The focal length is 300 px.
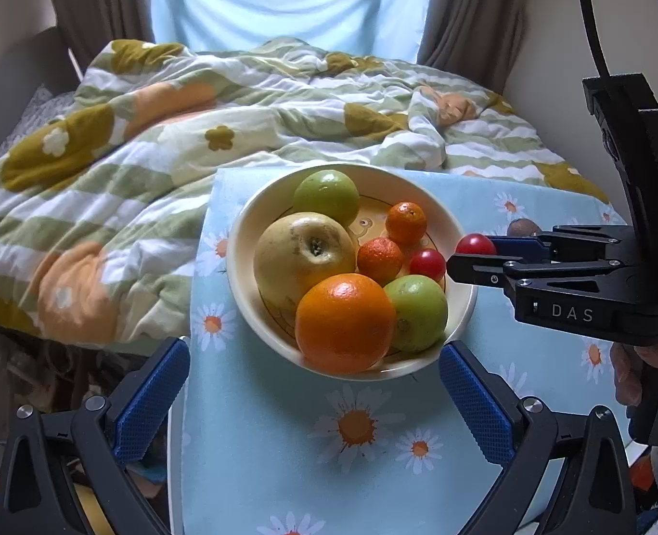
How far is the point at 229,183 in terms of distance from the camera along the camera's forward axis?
297 mm

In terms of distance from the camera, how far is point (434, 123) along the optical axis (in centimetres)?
70.1

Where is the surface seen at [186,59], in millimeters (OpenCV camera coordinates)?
(-391, -572, 601)

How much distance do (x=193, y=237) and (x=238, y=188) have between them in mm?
182

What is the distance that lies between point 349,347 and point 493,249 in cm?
11.9

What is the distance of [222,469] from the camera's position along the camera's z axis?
15.8cm

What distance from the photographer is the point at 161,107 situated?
0.57 meters

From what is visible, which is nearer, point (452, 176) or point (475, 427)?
point (475, 427)

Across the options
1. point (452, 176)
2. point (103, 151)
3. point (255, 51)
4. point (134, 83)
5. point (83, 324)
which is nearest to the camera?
point (452, 176)

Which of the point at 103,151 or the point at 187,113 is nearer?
the point at 103,151

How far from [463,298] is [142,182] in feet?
1.96

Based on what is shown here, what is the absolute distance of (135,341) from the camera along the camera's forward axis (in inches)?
16.83

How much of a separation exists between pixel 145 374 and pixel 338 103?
28.55 inches

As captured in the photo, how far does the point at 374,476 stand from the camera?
0.17m

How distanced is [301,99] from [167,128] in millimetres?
349

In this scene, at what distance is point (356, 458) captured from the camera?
175 mm

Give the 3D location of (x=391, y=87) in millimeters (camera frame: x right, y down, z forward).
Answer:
(209, -579, 820)

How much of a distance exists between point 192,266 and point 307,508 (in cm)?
37.3

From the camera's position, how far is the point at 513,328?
0.24 m

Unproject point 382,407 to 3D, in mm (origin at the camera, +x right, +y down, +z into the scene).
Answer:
(40, 101, 196)

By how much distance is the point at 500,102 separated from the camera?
0.92 metres

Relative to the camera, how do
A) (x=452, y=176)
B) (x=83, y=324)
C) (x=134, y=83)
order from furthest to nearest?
(x=134, y=83)
(x=83, y=324)
(x=452, y=176)

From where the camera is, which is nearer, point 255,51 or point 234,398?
point 234,398
